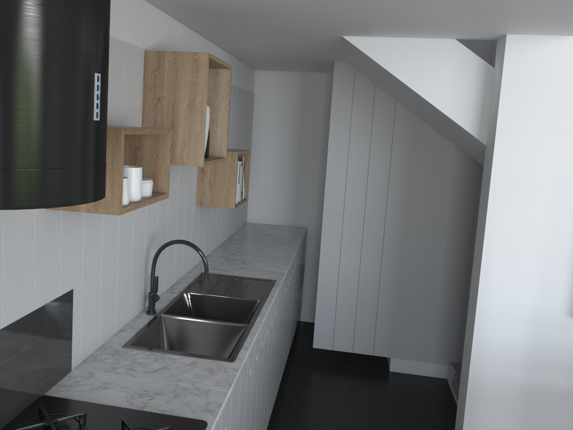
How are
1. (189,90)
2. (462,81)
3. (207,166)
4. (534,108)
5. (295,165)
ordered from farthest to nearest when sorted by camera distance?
(295,165) > (207,166) > (462,81) > (534,108) > (189,90)

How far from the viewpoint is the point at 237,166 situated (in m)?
3.33

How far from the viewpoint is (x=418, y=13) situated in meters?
2.32

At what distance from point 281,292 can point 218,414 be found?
156cm

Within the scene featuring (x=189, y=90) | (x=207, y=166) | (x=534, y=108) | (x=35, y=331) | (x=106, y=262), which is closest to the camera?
(x=35, y=331)

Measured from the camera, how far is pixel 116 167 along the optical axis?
1579mm

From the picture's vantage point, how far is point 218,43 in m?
3.40

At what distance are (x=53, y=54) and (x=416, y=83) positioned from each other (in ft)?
7.65

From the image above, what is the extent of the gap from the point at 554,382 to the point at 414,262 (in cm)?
137

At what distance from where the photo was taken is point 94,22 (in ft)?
3.24

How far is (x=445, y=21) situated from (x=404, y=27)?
0.23 metres

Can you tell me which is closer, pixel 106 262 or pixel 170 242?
pixel 106 262

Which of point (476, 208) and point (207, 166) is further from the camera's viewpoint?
point (476, 208)

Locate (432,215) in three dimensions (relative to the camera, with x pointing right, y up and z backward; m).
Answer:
(1.06, 0.00, -4.06)

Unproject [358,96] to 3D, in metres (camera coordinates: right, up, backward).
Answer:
(0.52, 0.86, -3.99)

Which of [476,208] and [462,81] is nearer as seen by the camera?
[462,81]

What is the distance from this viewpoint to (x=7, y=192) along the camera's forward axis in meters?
0.90

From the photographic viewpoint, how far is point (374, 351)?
4.26 m

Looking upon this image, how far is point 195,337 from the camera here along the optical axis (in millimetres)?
2481

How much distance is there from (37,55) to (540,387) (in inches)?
114

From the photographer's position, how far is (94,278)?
202cm

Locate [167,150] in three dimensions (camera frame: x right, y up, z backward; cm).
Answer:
(-44, 24, -200)

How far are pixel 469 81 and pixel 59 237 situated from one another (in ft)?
7.20
